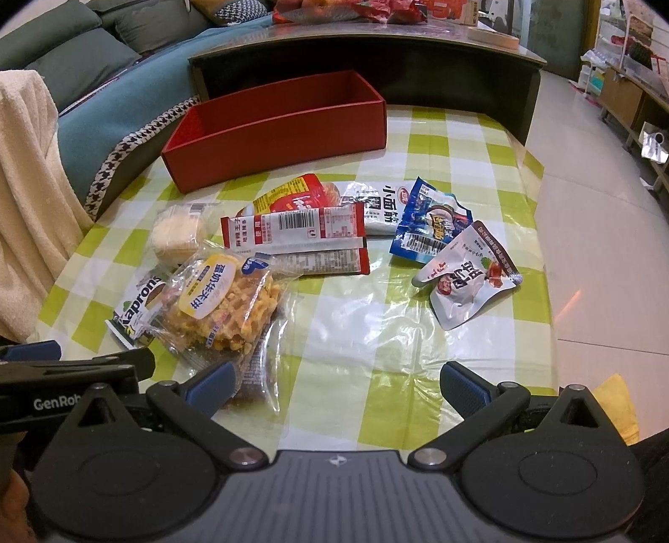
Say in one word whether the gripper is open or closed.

Open

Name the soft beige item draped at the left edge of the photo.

A blanket or towel

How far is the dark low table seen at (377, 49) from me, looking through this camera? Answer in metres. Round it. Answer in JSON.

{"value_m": 0.41}

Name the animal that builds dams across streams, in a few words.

The beaver

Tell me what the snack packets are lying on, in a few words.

A checkered tablecloth

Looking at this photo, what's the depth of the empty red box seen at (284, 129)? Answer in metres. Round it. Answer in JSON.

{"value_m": 0.35}

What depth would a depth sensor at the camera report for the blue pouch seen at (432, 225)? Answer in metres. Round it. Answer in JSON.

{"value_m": 0.27}

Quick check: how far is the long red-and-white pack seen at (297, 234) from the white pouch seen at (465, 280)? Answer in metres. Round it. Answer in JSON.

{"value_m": 0.15}

